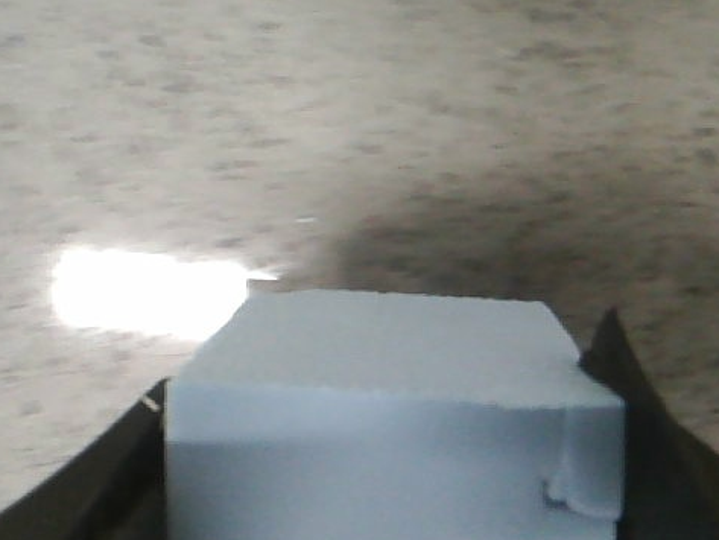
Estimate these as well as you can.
In terms of distance to the camera, which is greater: the surface at column 286, row 192 or the surface at column 461, row 446? Answer: The more distant is the surface at column 286, row 192.
What depth would a depth sensor at the camera report for the surface at column 354, row 75 (mm)? Answer: About 175 mm from the camera.
Give me the depth of the surface at column 47, row 301. (Unit: mm) Answer: Around 190 mm.
At what distance from the camera does the surface at column 82, row 279 appear (mm)? Answer: The surface at column 82, row 279 sits about 188 mm away.
How far away does the surface at column 523, row 79 sit from the point where this was shot (mm)? Answer: 172 mm from the camera.
Estimate the true distance between the surface at column 47, row 301 and the surface at column 523, row 79. (Unit: mm) Answer: Straight line: 128 mm.
